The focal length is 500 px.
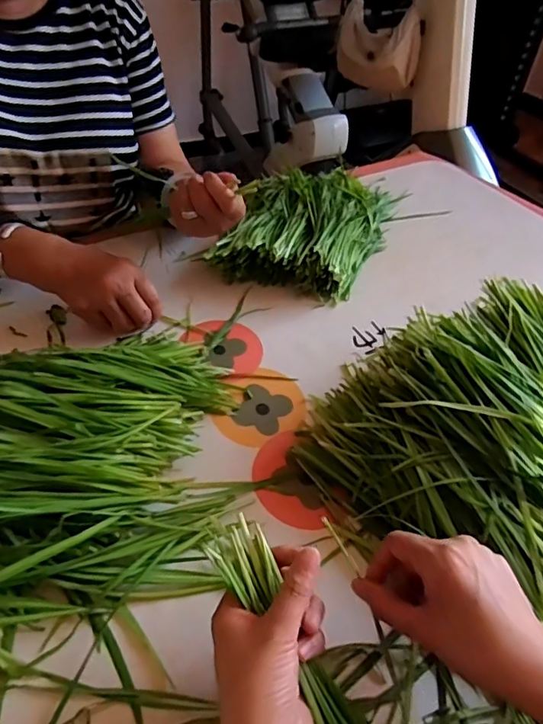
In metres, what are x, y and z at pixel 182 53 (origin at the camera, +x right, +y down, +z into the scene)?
(-0.388, -1.348, 2.204)

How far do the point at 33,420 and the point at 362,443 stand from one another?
275mm

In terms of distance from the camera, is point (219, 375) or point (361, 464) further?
point (219, 375)

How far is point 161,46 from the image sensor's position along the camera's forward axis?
2.189 meters

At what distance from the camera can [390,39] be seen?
1.191m

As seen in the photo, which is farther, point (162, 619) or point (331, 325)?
point (331, 325)

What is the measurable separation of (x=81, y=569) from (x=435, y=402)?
299 mm

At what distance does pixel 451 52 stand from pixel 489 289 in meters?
0.952

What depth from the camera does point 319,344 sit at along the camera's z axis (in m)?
0.584

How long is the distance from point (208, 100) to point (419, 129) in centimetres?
132.3

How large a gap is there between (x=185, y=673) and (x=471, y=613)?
196 millimetres

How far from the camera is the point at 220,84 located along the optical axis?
7.378 feet

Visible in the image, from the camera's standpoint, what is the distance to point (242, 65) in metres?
2.168

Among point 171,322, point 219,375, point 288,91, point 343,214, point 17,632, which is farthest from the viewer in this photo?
point 288,91

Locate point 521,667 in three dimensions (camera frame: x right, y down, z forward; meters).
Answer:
(0.134, 0.163, 0.270)

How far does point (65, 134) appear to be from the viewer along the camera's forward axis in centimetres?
67.7

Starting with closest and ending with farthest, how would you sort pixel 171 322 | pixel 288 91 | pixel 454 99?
pixel 171 322 → pixel 454 99 → pixel 288 91

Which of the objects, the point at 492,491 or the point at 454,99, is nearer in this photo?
the point at 492,491

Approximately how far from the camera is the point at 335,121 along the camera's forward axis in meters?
1.827

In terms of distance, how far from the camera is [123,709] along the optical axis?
13.08 inches

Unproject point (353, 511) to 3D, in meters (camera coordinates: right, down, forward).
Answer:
(0.069, 0.127, 0.426)

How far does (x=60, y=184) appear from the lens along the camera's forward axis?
67.3 cm

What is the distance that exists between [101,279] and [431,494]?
15.11 inches
